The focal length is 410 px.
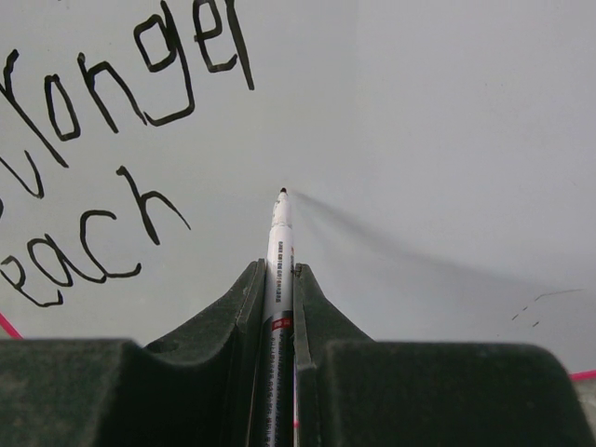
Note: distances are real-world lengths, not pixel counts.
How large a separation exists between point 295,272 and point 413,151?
0.303 feet

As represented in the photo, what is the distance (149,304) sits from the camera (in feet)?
0.774

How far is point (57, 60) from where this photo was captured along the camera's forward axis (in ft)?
0.573

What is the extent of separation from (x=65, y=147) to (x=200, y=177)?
66mm

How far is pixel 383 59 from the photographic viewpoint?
17.2cm

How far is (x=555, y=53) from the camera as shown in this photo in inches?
6.63

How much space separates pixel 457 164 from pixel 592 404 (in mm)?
195

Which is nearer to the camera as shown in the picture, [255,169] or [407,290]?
[255,169]

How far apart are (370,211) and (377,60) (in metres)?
0.071

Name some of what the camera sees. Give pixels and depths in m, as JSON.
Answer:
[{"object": "white marker", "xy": [278, 242], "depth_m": 0.153}]

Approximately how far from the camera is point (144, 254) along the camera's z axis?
0.220 meters

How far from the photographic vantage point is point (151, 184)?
201mm

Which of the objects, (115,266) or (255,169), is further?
(115,266)

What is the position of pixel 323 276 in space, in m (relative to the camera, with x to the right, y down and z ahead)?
(0.014, 0.029, 0.223)

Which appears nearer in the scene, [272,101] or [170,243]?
[272,101]

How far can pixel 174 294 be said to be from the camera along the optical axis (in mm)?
232

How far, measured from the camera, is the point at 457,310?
0.756 feet

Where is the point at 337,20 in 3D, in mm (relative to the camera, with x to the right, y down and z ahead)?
(16, -84, 166)
